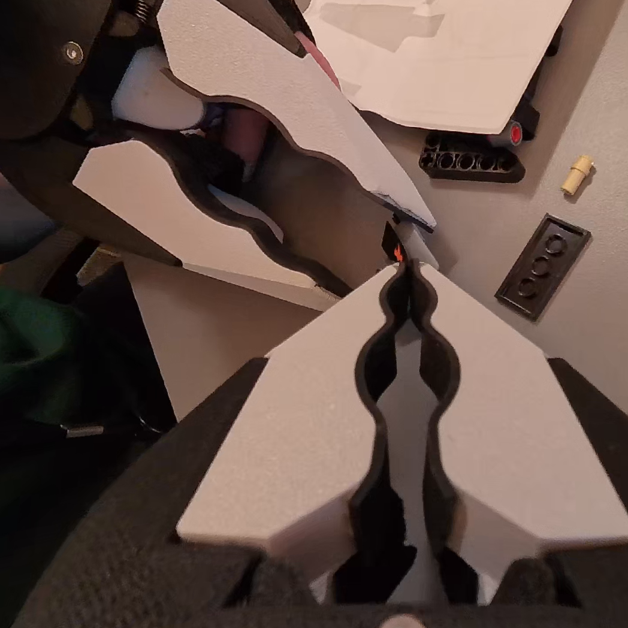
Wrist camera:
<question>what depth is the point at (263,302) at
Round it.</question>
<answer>23 centimetres.</answer>
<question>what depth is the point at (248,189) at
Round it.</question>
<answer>25 centimetres.</answer>
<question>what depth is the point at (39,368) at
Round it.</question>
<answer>26 centimetres.</answer>
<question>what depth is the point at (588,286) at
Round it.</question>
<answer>13 centimetres.</answer>
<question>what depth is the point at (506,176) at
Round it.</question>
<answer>15 centimetres.</answer>
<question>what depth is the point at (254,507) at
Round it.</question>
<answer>7 centimetres.</answer>
